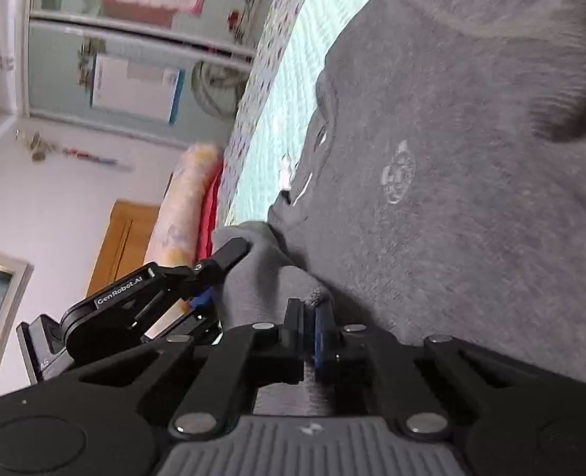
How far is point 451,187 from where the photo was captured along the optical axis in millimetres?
135

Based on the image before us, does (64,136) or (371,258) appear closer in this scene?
(371,258)

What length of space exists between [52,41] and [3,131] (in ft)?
2.495

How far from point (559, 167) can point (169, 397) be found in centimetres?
11.2

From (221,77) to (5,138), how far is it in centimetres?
162.8

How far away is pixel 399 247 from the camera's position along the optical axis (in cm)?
16.3

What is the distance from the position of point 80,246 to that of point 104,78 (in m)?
1.139

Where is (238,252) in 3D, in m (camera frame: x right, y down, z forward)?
(-0.039, 0.010, 0.280)

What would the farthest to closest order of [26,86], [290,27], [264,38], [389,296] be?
1. [26,86]
2. [264,38]
3. [290,27]
4. [389,296]

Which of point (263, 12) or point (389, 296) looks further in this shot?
point (263, 12)

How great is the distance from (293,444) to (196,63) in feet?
8.240

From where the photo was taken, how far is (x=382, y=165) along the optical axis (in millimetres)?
190

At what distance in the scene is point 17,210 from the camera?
6.220 feet

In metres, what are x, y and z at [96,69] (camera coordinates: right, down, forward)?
(-1.310, -1.082, 2.182)

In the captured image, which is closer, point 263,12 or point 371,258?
point 371,258

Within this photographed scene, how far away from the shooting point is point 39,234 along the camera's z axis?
6.137 feet

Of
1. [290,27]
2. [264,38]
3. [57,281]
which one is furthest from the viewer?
[57,281]

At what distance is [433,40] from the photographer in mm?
158

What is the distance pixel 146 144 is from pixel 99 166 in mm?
412

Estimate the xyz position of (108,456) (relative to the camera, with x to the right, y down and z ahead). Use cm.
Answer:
(-2.8, 3.3, 4.8)

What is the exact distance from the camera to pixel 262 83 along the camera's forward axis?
934 millimetres

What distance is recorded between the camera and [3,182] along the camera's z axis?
1966 millimetres

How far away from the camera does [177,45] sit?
6.960 ft
